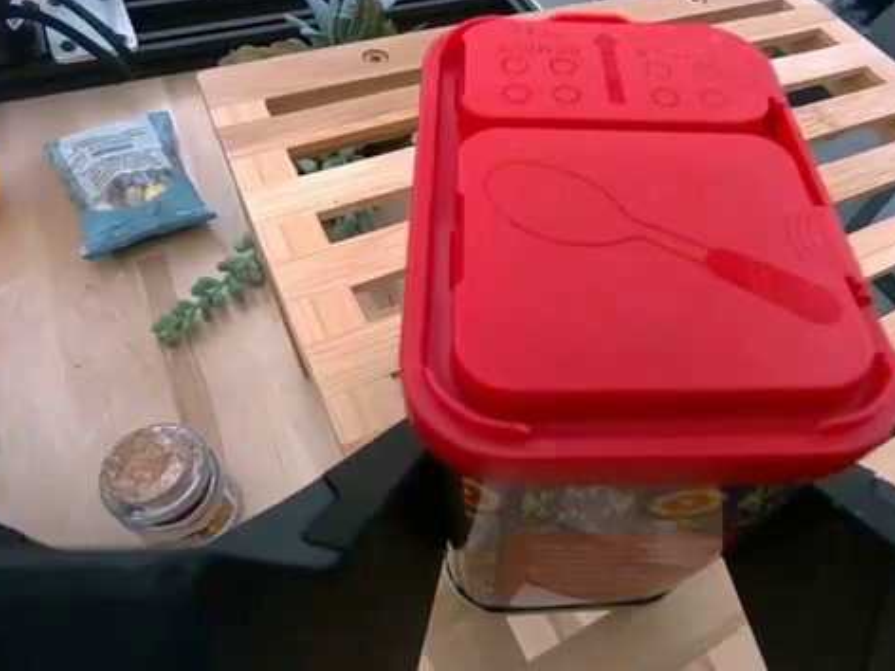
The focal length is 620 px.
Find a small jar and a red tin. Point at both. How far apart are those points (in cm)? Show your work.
Small jar: pixel (167, 484), depth ≈ 22.8 cm
Red tin: pixel (649, 311), depth ≈ 6.3 cm
Difference across the image ≈ 15.8 cm
Depth difference = 22.8 - 6.3 = 16.5 cm
Total distance = √(difference across the image² + depth difference²) = √(15.8² + 16.5²) = 22.8 cm
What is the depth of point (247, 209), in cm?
16.1
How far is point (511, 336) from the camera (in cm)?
6.0
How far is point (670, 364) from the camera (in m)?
0.060
